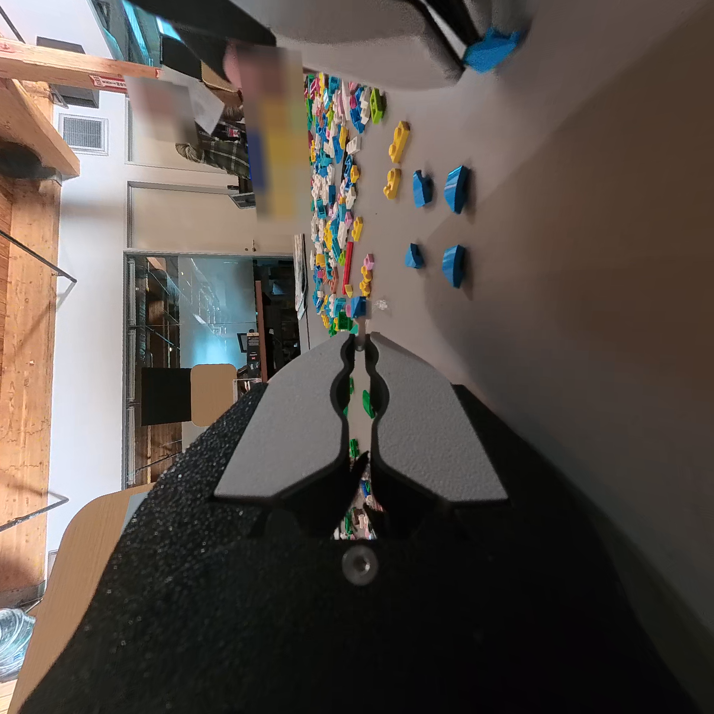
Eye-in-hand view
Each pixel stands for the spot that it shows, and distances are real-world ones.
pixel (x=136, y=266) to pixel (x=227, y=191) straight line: 5.1 feet
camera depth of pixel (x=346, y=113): 0.8 feet
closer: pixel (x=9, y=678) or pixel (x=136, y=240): pixel (x=9, y=678)
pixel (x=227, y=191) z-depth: 13.7 feet
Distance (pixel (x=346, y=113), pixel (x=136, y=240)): 15.4 feet
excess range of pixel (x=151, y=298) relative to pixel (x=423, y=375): 12.1 feet
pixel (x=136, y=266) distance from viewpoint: 12.4 feet
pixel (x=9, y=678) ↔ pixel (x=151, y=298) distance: 11.3 feet
